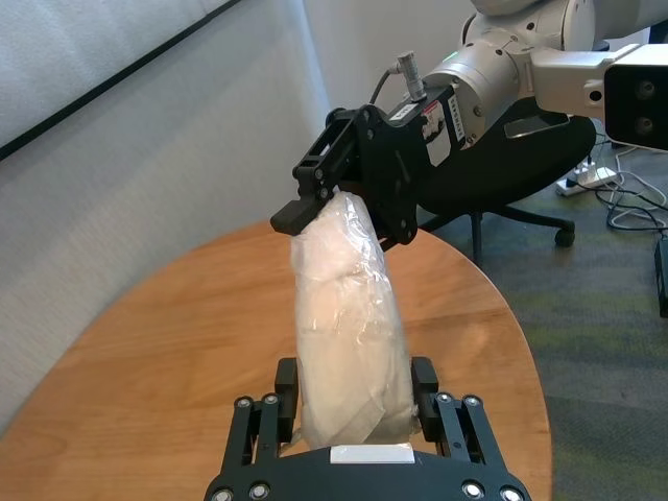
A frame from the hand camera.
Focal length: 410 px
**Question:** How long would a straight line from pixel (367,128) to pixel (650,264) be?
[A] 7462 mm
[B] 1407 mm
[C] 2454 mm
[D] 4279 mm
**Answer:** [B] 1407 mm

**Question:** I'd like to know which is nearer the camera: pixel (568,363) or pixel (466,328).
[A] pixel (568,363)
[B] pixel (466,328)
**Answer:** [B] pixel (466,328)

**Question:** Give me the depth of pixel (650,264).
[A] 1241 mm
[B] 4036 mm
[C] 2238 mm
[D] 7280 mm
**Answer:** [A] 1241 mm

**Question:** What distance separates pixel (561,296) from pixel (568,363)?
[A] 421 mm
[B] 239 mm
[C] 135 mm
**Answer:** [B] 239 mm

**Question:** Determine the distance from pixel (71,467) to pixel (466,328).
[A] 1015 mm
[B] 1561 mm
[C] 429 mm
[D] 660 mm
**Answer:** [C] 429 mm

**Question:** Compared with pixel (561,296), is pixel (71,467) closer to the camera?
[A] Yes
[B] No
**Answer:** [A] Yes

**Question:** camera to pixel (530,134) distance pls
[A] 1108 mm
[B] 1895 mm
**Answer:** [A] 1108 mm

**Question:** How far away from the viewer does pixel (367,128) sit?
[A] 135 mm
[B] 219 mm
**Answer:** [B] 219 mm

